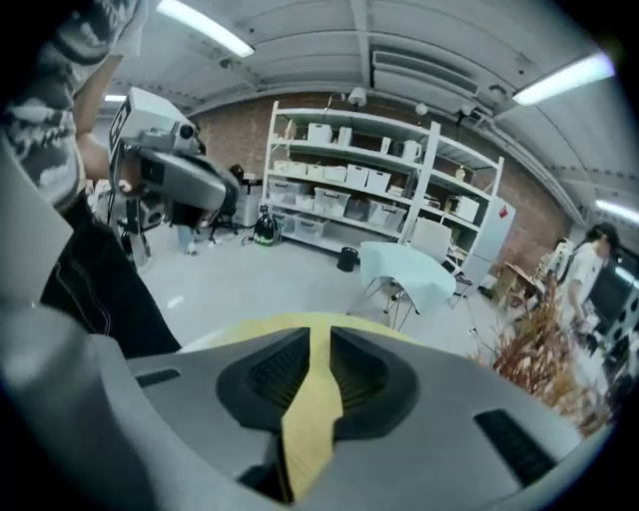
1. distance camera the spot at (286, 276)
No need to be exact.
approx. 154 cm
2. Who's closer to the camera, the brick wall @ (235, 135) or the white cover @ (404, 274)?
the white cover
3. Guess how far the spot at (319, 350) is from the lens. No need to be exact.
approx. 25 cm
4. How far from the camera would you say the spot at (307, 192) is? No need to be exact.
approx. 222 cm
